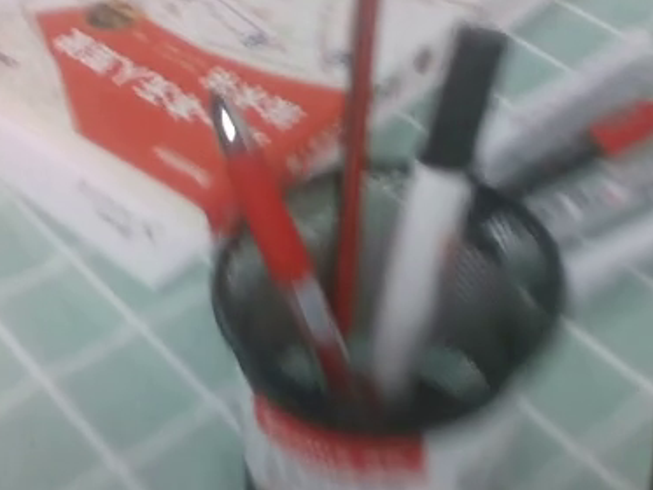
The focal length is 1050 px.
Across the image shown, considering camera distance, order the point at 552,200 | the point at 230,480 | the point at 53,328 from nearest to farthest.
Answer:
1. the point at 230,480
2. the point at 53,328
3. the point at 552,200

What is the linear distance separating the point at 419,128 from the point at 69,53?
16.3 cm

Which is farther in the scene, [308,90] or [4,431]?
[308,90]

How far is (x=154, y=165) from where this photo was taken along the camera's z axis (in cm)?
43.1

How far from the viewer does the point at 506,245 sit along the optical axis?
0.298m

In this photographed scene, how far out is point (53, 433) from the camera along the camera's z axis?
1.182ft

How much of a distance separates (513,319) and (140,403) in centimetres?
14.7

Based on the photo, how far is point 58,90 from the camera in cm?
46.7

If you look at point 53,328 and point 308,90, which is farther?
point 308,90

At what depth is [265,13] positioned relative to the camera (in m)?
0.509

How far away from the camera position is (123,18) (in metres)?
0.505

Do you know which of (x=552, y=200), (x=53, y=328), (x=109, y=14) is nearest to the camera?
(x=53, y=328)

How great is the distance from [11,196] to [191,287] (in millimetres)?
96

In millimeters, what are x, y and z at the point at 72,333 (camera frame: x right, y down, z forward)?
(-94, 33, 390)

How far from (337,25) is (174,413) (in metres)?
0.221

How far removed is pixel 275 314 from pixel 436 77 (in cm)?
24.3

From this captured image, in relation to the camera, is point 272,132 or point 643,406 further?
point 272,132

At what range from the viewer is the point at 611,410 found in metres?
0.367

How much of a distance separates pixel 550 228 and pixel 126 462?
18.5 centimetres

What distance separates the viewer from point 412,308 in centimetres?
27.5

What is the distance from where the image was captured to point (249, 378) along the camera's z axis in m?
0.274

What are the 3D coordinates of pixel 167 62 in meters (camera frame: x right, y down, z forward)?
(-0.072, -0.083, 0.479)

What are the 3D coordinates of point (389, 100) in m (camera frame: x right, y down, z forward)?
(0.029, -0.066, 0.483)
